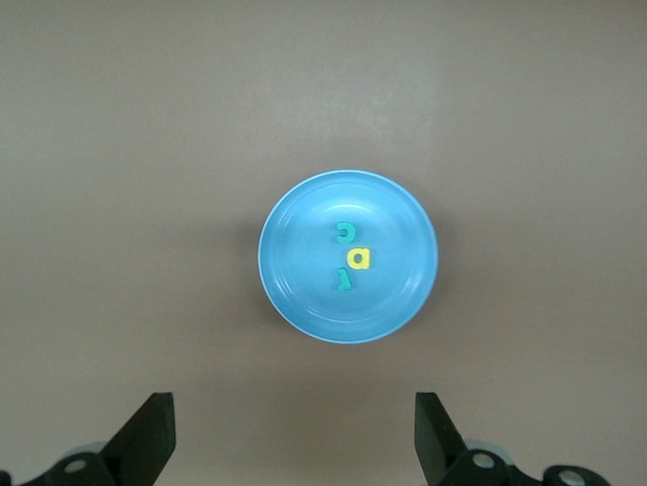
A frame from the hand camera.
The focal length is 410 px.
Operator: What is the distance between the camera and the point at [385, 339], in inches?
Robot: 19.5
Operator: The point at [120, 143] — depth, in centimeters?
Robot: 46.0
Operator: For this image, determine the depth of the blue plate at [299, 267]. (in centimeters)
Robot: 47.4
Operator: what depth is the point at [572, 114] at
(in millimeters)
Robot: 438
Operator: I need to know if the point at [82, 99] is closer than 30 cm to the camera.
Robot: nope
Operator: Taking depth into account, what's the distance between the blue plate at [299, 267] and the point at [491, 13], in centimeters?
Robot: 33.8
